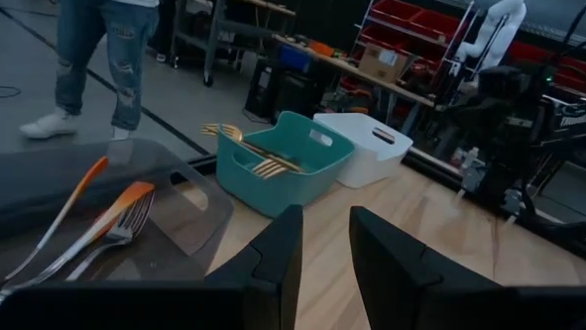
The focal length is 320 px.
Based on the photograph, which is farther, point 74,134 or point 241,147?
point 74,134

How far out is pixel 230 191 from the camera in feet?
1.373

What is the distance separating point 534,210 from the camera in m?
0.655

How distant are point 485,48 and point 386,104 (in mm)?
1003

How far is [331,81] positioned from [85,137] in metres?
2.448

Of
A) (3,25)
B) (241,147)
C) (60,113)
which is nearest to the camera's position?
(241,147)

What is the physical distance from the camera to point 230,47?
377.5 centimetres

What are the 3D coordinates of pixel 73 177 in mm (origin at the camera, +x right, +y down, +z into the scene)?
(-190, 11, 282)

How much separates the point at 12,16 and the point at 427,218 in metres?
4.821

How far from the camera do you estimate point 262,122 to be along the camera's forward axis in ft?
10.269

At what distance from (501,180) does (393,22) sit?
11.672 ft

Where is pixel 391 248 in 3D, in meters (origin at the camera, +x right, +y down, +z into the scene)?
(0.022, 0.019, 0.073)

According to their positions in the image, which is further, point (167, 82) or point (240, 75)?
point (240, 75)

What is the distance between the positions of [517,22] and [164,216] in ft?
8.386

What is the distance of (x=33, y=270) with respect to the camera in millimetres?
239

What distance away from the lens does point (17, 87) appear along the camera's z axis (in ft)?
7.411

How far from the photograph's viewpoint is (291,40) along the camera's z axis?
10.459 feet

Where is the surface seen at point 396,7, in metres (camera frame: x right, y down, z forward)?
(1.202, -1.835, 3.695)

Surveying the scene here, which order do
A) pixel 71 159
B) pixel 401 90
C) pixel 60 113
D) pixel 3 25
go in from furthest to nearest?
1. pixel 3 25
2. pixel 401 90
3. pixel 60 113
4. pixel 71 159

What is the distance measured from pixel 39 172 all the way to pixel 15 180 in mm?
15

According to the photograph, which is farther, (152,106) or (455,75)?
(152,106)

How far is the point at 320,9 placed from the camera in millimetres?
4154

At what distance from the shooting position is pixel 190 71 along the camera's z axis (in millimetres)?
3824
